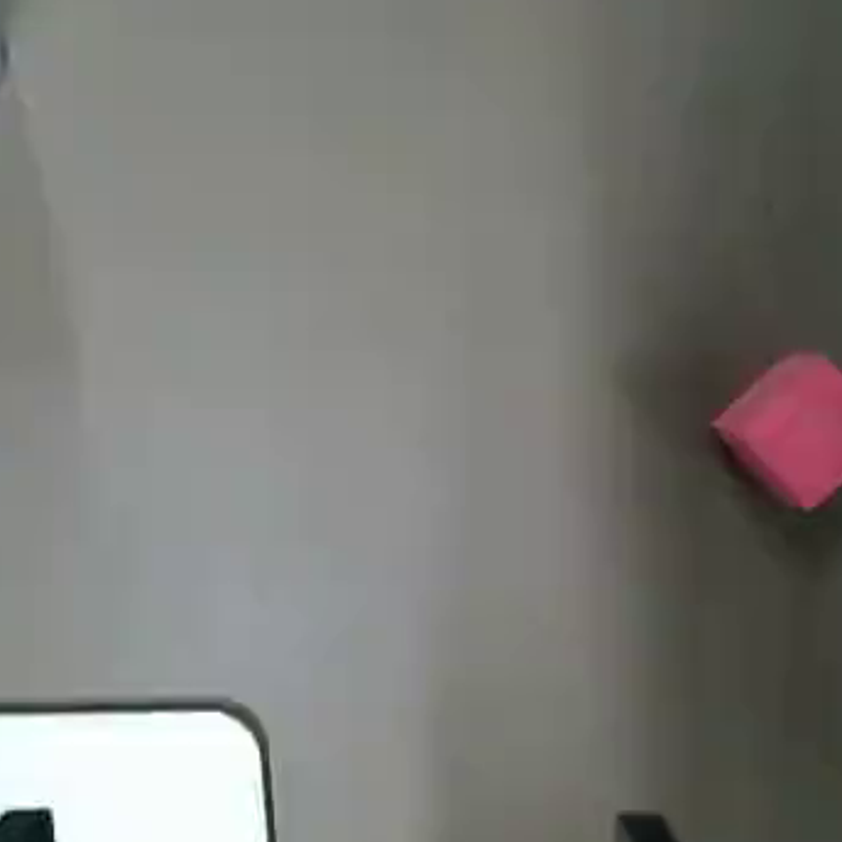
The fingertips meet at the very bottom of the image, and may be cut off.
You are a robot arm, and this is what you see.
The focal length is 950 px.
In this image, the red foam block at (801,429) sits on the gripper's right.
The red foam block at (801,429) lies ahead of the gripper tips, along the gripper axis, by 37.5 cm.
